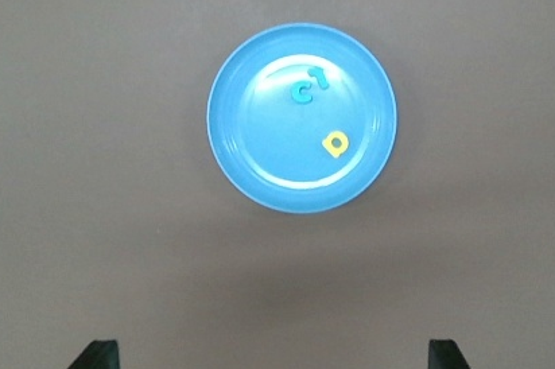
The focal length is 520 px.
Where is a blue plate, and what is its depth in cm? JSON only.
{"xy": [302, 108], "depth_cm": 56.0}
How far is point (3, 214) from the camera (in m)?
0.57
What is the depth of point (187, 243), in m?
0.58
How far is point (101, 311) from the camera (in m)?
0.59
